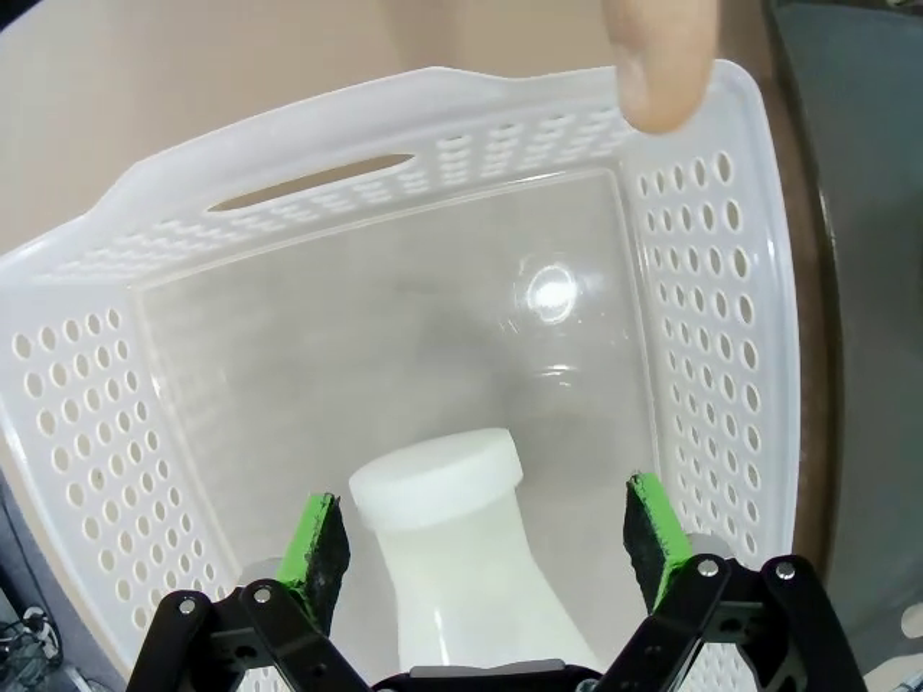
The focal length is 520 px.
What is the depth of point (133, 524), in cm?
14.9
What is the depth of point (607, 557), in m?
0.20
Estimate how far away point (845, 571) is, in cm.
20.7
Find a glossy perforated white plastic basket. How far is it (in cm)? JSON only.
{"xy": [563, 277], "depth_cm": 17.6}
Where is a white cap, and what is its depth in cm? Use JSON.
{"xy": [434, 482], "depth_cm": 13.3}
